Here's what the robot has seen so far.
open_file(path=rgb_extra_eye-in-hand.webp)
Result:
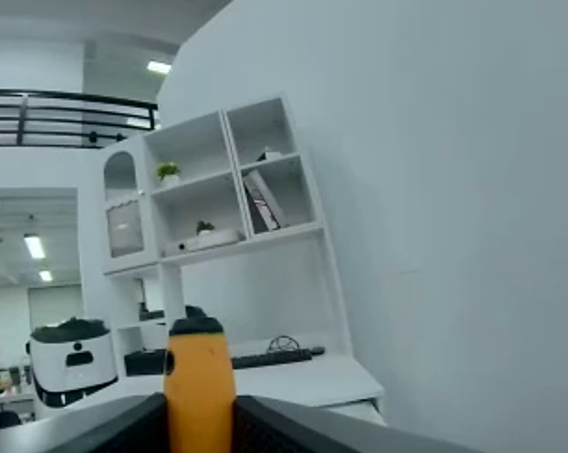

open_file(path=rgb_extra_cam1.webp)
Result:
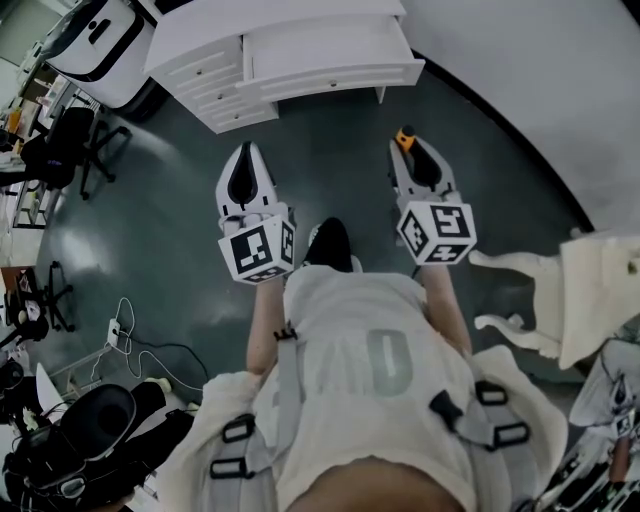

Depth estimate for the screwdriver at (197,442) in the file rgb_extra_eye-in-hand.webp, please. Roughly 8 cm.
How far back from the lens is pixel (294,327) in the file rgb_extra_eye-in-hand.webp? Roughly 145 cm.
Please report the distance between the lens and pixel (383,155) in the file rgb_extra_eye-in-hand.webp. Roughly 116 cm.
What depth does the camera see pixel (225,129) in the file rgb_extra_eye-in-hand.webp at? Roughly 117 cm.
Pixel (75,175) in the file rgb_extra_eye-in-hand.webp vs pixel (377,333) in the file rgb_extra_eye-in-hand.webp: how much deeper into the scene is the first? Roughly 84 cm.
